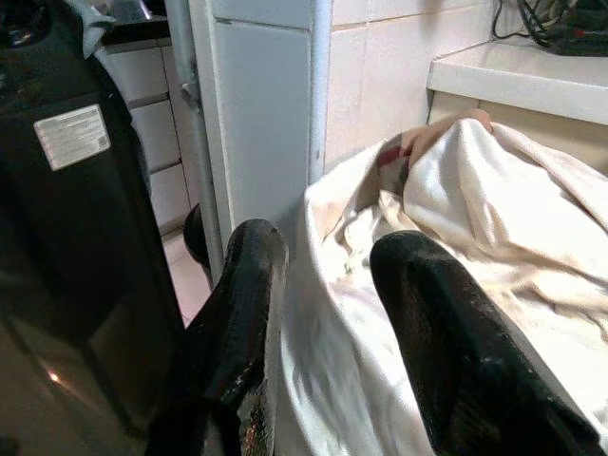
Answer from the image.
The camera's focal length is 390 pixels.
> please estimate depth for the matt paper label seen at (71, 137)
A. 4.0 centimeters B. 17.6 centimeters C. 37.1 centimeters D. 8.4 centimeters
C.
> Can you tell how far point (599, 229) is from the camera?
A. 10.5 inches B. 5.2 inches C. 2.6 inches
A.
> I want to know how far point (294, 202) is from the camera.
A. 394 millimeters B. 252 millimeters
A.
